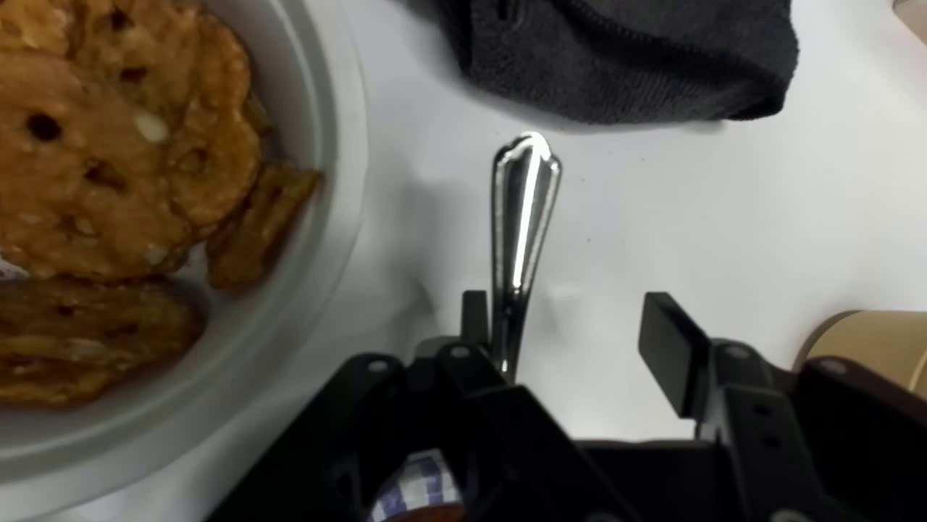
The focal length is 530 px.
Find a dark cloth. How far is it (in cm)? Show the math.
Pixel: (606, 60)
Endpoints: (459, 61), (797, 61)
Size in the image = 797 − 459 = 338 px
Physical size ≈ 11.8 cm
Distance = focal length × physical size / size in the image = 530 × 11.8 / 338 = 18.5 cm
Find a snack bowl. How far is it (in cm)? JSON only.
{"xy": [78, 452], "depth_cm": 11.2}
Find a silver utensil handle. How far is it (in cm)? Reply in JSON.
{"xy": [519, 254], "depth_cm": 13.6}
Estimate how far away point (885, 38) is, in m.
0.262
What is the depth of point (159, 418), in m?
0.115
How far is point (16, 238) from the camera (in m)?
0.131
